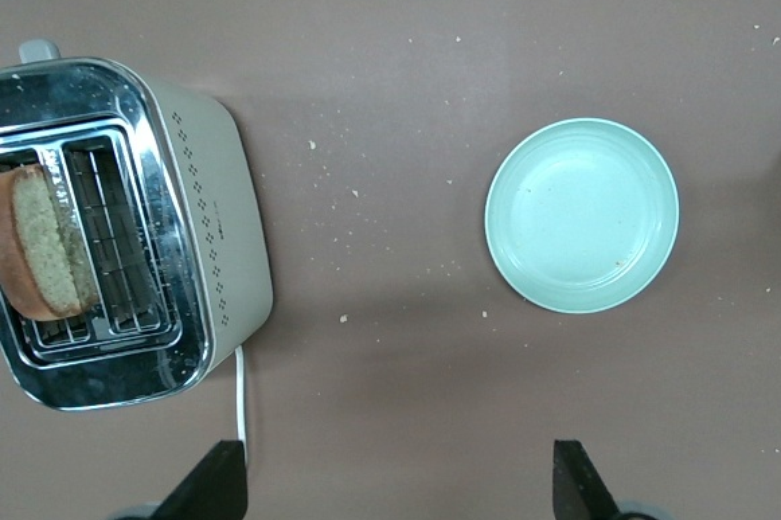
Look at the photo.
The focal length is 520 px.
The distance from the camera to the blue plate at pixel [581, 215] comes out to 54.5 cm.
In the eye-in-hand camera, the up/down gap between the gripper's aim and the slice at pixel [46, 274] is 3.3 cm up.
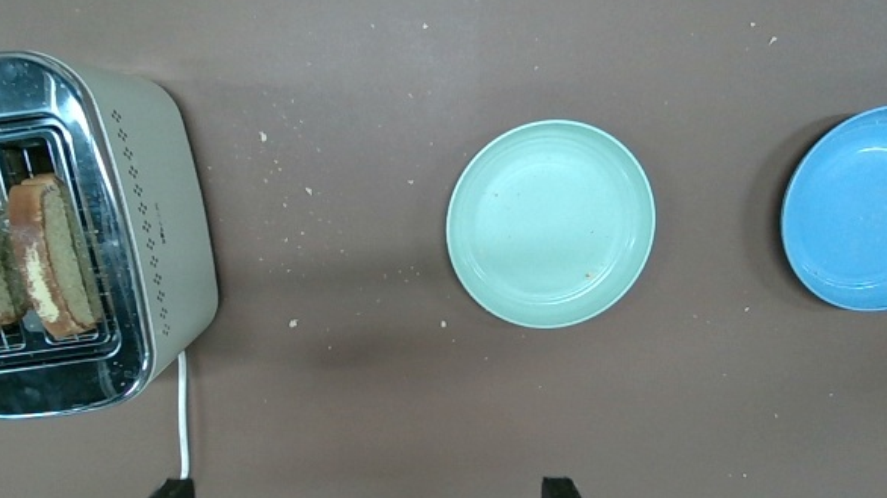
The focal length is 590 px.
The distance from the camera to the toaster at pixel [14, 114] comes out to 37.1 cm.
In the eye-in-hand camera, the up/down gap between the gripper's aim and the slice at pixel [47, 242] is 6.1 cm up.
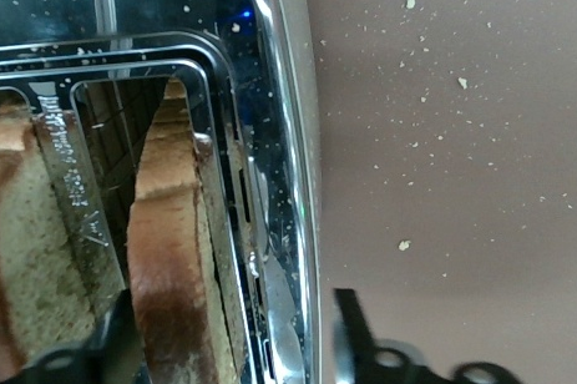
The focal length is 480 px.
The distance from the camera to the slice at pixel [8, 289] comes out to 13.1 cm.
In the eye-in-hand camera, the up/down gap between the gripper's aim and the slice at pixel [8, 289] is 2.1 cm up.
